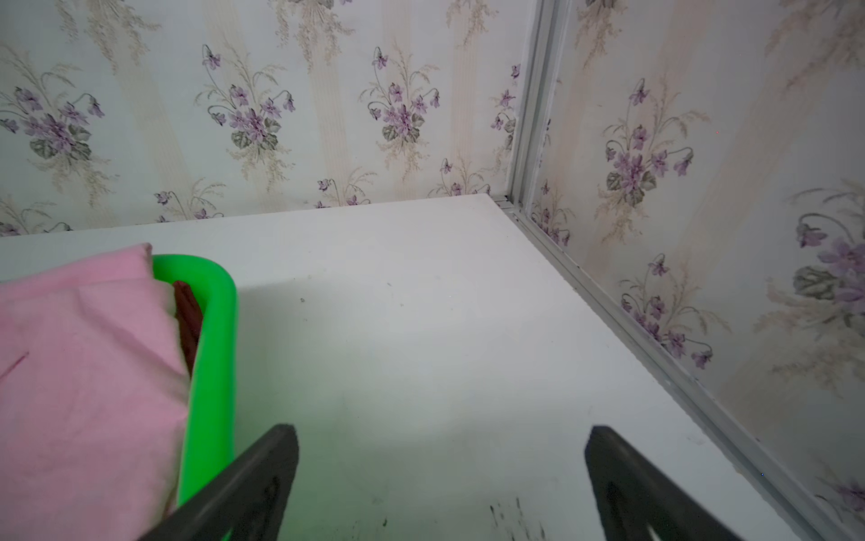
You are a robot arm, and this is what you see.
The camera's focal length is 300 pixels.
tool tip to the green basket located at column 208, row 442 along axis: 1.4 cm.
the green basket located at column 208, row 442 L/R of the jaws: Left.
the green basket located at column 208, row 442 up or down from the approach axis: Down.
